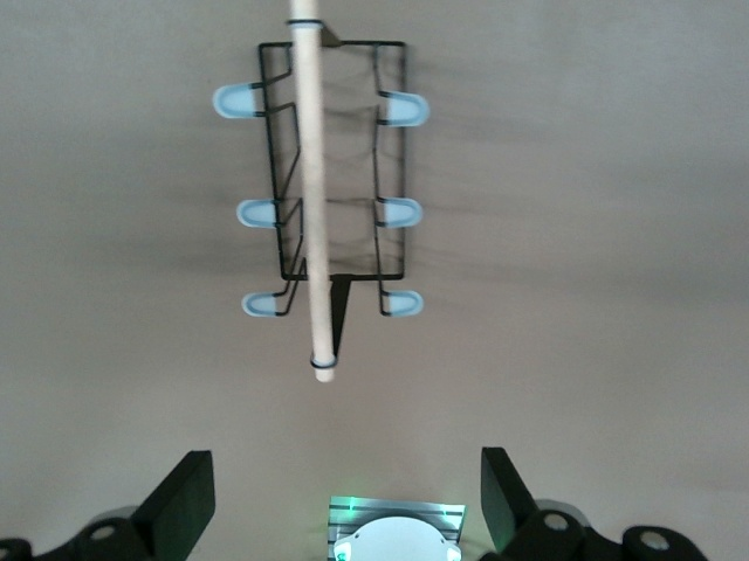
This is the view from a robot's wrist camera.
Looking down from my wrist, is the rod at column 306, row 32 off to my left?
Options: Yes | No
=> Yes
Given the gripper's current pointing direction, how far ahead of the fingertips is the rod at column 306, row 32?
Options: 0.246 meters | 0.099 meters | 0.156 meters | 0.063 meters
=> 0.099 meters
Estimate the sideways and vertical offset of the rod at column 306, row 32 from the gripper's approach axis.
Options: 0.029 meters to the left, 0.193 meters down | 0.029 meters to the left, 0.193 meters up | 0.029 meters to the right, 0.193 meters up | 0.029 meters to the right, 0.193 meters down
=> 0.029 meters to the left, 0.193 meters up
